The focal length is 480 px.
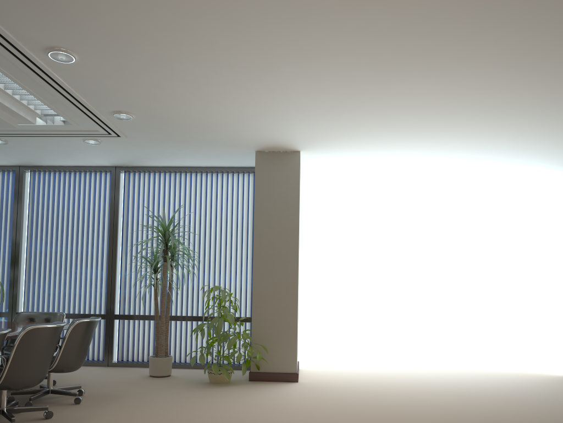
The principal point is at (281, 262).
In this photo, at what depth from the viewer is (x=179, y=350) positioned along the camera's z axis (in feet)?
24.0

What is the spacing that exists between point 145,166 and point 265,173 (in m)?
2.09

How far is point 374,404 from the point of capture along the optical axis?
5095 mm

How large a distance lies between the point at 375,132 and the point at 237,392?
11.2 ft

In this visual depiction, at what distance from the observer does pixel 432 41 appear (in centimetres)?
361

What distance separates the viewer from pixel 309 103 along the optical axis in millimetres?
4839

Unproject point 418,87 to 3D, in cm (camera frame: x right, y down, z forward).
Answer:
(125, -160, 442)

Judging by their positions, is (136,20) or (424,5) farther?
(136,20)

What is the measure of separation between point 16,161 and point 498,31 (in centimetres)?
668

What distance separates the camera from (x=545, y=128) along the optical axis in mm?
5438

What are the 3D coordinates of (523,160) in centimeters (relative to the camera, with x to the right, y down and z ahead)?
(335, -142, 670)

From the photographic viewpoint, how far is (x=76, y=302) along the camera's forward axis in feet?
24.5

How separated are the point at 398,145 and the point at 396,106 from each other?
4.33 feet

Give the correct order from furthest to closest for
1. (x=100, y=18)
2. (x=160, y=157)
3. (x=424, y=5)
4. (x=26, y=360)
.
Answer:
(x=160, y=157)
(x=26, y=360)
(x=100, y=18)
(x=424, y=5)

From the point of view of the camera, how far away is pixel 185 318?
728 cm

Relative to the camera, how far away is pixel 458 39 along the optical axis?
11.8ft

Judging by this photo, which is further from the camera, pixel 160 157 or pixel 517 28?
pixel 160 157

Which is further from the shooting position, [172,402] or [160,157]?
[160,157]

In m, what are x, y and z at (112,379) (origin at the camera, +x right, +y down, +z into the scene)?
(-2.17, 1.50, 6.23)

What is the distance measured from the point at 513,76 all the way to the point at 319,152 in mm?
2770

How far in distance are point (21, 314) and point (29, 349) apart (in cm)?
247

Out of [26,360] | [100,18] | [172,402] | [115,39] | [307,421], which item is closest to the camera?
[100,18]

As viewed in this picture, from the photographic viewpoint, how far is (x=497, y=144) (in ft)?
19.7
